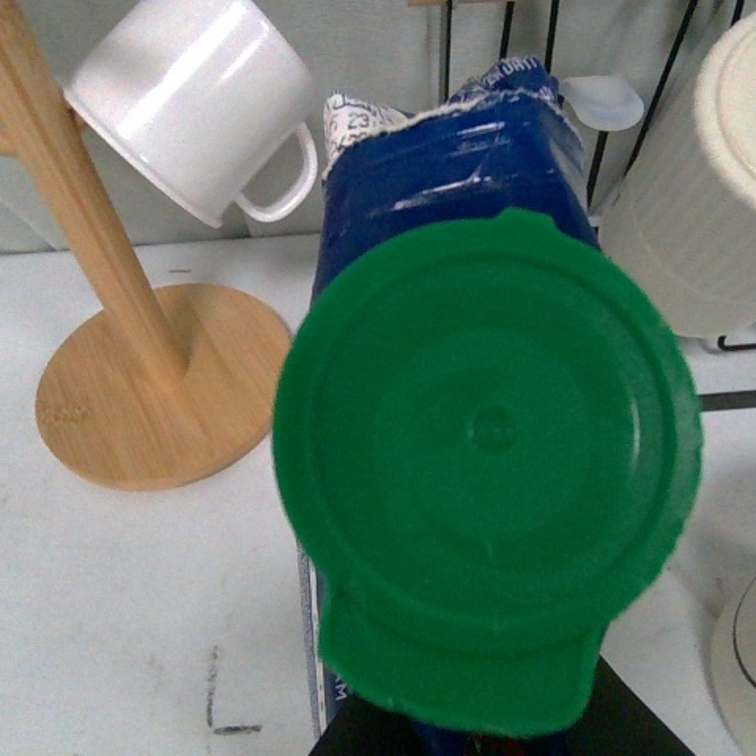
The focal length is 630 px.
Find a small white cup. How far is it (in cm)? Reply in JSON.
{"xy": [197, 95], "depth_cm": 20.4}
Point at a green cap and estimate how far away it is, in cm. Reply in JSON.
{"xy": [489, 457], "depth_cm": 5.7}
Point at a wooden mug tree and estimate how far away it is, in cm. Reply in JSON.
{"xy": [159, 386], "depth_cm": 30.2}
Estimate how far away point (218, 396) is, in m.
0.301
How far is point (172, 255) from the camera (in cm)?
38.5
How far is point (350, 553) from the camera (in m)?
0.055
